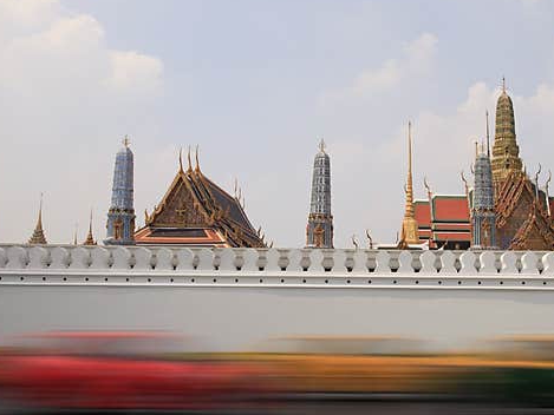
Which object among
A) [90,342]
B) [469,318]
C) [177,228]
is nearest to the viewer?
[90,342]

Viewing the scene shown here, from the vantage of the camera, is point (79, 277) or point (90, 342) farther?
point (79, 277)

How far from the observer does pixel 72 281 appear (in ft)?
48.6

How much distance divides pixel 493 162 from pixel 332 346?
3165 centimetres

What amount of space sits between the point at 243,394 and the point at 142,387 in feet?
5.81

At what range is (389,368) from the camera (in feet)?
35.4

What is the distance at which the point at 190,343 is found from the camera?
1084 centimetres

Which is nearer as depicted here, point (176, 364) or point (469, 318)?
point (176, 364)

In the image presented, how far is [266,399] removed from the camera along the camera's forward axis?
421 inches

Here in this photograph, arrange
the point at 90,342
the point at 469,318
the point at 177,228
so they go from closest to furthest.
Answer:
the point at 90,342 → the point at 469,318 → the point at 177,228

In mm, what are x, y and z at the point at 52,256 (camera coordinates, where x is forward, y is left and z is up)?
(15117, 4744, -1080)

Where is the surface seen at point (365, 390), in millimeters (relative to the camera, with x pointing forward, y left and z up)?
(10665, -1440, -2999)

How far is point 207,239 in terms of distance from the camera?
2684cm

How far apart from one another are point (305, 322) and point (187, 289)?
262cm

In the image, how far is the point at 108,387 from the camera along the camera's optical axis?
9092 mm

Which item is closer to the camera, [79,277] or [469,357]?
[469,357]

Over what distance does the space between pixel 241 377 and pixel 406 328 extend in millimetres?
4660

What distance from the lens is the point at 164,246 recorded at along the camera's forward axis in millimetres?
15235

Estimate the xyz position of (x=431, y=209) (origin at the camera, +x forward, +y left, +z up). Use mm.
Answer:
(37072, -8763, -106)

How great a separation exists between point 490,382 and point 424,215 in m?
28.2

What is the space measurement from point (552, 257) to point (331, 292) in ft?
16.3

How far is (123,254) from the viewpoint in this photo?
14968 millimetres

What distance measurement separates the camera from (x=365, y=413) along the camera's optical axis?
9601 millimetres
